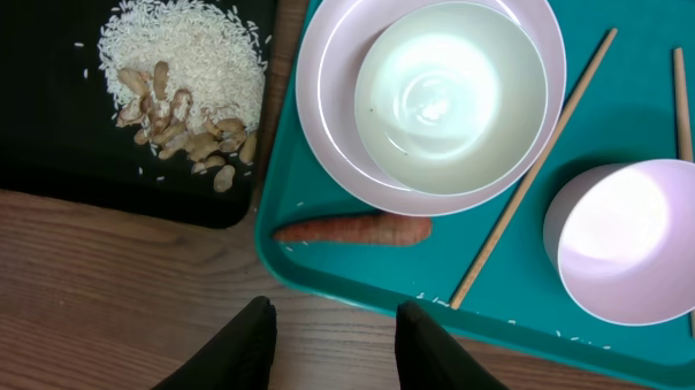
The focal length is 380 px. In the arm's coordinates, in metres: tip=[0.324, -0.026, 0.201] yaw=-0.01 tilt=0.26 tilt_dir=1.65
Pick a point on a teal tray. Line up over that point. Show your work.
Teal tray: at (620, 130)
Where the gripper would land: (342, 180)
Gap right in the image: about 0.211 m
Gap up in the image: about 0.040 m
Image right, in the arm's axes = (cos(yaw), sin(yaw)) = (cos(-0.01), sin(-0.01)) = (1.000, -0.010)
Image up, in the arm's axes = (-sin(yaw), cos(yaw)) = (0.010, 1.000)
Move = gap right * image right + gap up * image up = 0.211 * (1.000, -0.010) + 0.040 * (0.010, 1.000) = (0.211, 0.038) m
Goal = tip + move = (0.324, -0.026) + (0.211, 0.038) = (0.535, 0.012) m
Distance to move = sqrt(0.211^2 + 0.038^2) = 0.214 m
Lined up already (within 0.02 m)? 0.214 >= 0.02, so no
